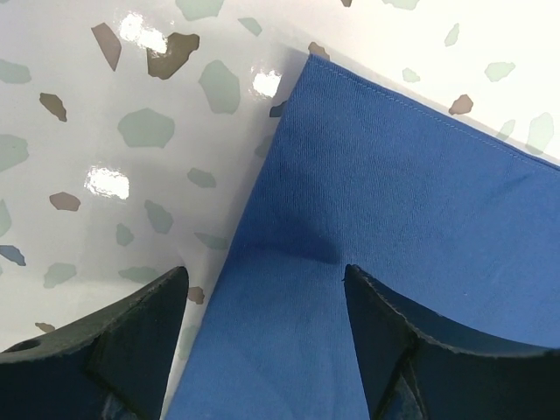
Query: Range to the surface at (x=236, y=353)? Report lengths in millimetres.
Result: 172 millimetres.
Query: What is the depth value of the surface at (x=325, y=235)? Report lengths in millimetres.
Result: 154 millimetres.
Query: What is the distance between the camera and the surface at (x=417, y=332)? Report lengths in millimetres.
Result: 75 millimetres.
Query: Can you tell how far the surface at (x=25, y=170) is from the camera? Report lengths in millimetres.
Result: 121 millimetres.
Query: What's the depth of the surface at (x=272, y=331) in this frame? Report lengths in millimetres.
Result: 170 millimetres.
